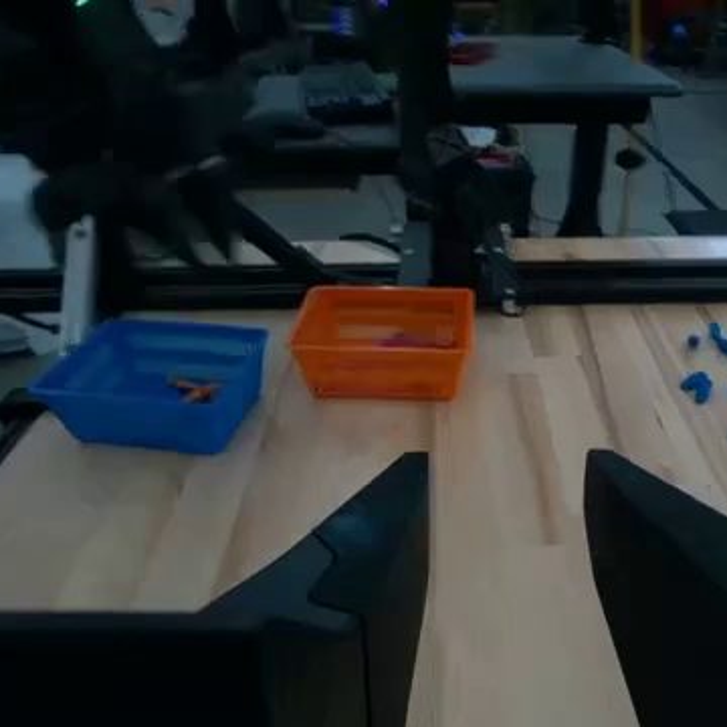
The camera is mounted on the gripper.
| remaining end effector advance to the orange basket at (398, 350) | 40.5 centimeters |
| the blue basket at (146, 404) distance along gripper axis | 34.1 centimeters |
| sideways move to the blue basket at (146, 404) | Left 22.6 centimeters |
| lateral correction for the orange basket at (398, 350) | Left |
